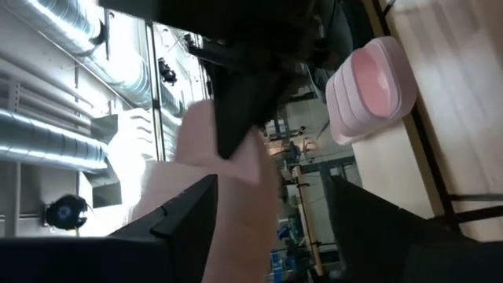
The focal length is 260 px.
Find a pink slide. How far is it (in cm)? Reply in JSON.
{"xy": [371, 91], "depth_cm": 29.4}
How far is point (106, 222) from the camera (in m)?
2.449
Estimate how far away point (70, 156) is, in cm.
202.1
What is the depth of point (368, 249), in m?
0.073
